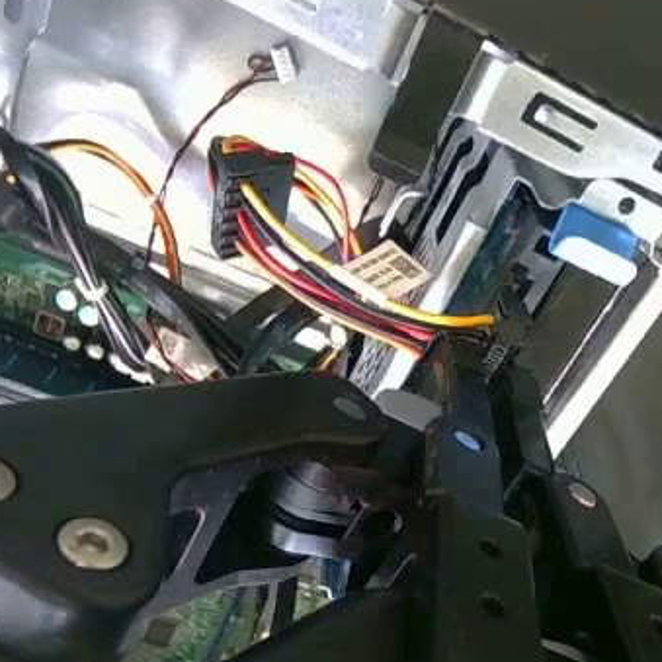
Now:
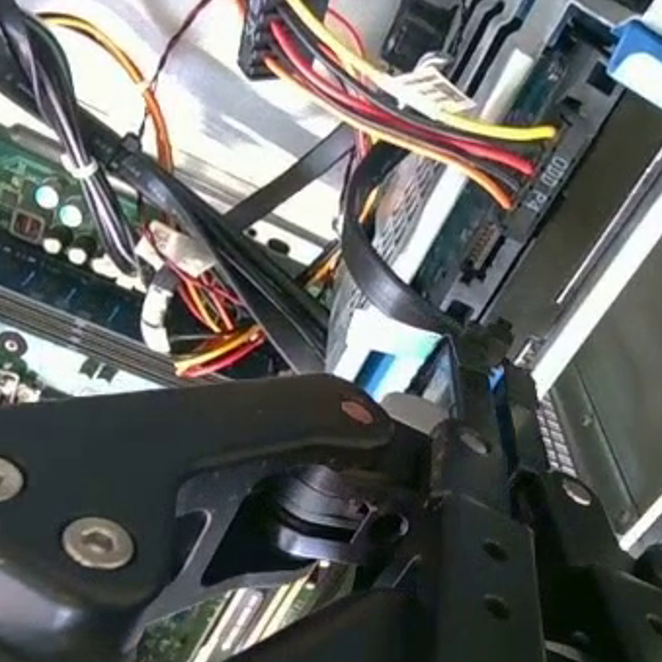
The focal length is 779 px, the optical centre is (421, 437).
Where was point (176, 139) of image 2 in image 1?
[184, 243]
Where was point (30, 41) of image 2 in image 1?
[42, 184]
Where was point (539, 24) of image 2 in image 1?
[491, 194]
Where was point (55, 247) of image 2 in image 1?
[75, 344]
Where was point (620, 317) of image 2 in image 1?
[610, 399]
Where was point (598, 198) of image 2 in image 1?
[552, 345]
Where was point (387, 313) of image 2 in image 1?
hidden
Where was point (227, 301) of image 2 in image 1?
hidden
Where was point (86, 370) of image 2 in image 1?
hidden
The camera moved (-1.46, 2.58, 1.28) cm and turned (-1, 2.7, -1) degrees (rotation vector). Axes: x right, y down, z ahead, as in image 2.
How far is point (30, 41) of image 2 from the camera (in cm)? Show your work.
Same point in image 1: (42, 184)
Lens distortion: too large to triangulate
Depth by eye: about 19.7 cm
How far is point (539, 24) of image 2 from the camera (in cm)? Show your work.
Same point in image 1: (491, 194)
Lens distortion: small
Corrected for the turn = (491, 194) rotated by (1, -2.7, 1) degrees = (459, 181)
Disparity in y = 181 - 24 = 157 px
Pixels from centre = 181 - 437 = -256 px
Depth = (focal length * move down - pixels from centre * move ahead) / disparity = (779 * 2.58 - (-256) * 1.28) / 157 = (2009.82 - (-327.68)) / 157 = 2337.5 / 157 = 14.9 cm
